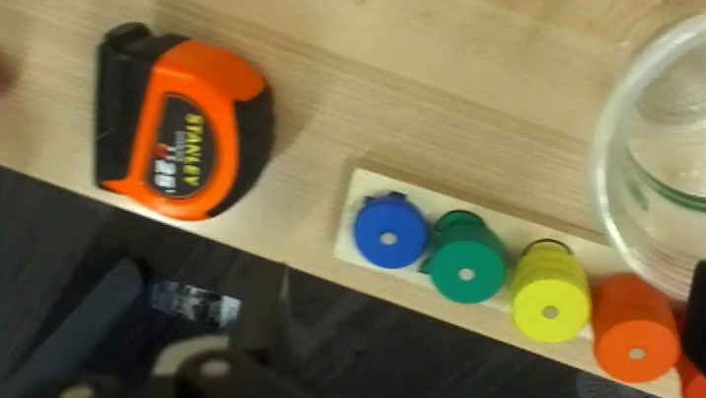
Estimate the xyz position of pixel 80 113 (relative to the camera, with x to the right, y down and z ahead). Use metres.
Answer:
(-0.146, -0.045, 0.396)

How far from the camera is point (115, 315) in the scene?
166.5cm

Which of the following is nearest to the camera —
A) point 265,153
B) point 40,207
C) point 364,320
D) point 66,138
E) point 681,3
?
point 681,3

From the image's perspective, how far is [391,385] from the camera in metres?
1.47

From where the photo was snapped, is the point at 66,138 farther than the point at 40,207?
No

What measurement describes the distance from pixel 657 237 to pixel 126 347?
1.59 metres

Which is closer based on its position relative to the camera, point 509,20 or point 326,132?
point 509,20

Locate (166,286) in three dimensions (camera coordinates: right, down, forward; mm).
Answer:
(-419, 199, 1625)

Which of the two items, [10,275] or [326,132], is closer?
[326,132]

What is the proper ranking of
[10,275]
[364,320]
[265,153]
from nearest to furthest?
[265,153], [364,320], [10,275]

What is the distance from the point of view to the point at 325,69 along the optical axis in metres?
0.35

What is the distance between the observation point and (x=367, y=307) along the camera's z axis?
1.40 meters

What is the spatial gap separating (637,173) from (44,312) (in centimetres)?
167.3

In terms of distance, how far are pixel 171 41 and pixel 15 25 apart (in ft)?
0.32

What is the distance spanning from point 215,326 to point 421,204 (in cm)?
134.8

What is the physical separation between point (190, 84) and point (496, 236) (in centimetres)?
16.3

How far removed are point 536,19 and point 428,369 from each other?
1.19 meters

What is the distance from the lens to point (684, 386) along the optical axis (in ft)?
1.22

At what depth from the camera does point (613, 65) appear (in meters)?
0.33

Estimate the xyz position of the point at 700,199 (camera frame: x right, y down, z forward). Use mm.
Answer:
(166, 1, 339)

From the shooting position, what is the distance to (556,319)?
341 mm

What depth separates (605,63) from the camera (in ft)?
1.07

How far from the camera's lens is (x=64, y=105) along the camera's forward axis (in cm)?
39.6
